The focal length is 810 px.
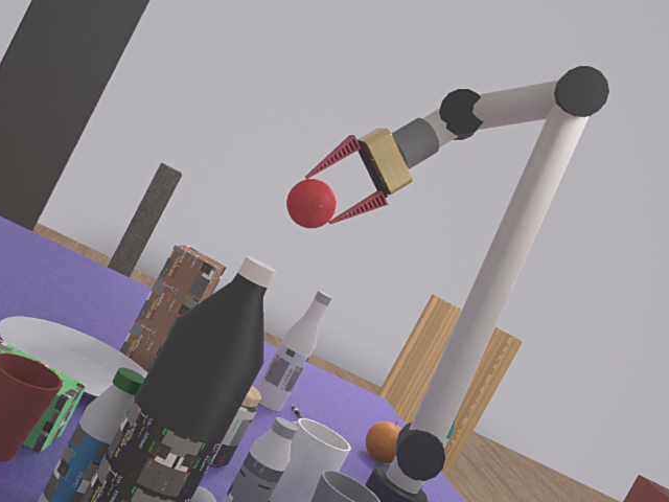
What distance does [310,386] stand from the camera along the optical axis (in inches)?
71.86

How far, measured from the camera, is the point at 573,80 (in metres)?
1.26

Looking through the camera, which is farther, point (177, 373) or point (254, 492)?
point (254, 492)

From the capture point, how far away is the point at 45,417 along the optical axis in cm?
87.2

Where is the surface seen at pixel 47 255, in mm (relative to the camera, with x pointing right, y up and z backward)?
(-613, -10, -1725)

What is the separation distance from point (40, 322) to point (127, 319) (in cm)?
35.1

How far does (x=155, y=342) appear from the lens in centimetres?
127.9

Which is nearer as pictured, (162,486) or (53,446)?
(162,486)

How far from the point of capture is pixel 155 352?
127.9cm

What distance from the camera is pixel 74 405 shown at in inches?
36.60

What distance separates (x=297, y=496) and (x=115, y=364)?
1.205ft

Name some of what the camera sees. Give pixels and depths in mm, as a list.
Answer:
- bottle [188,396]: 686 mm
- mug [309,461]: 1067 mm
- cup [9,406]: 795 mm

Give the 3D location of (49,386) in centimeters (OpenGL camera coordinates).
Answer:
(-30.1, -14.3, -85.2)

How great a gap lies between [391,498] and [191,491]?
2.093ft

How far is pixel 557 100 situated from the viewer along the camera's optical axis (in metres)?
1.28

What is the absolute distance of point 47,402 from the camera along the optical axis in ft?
2.68

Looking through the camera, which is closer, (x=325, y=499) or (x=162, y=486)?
(x=162, y=486)

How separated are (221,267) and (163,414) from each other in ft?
2.05
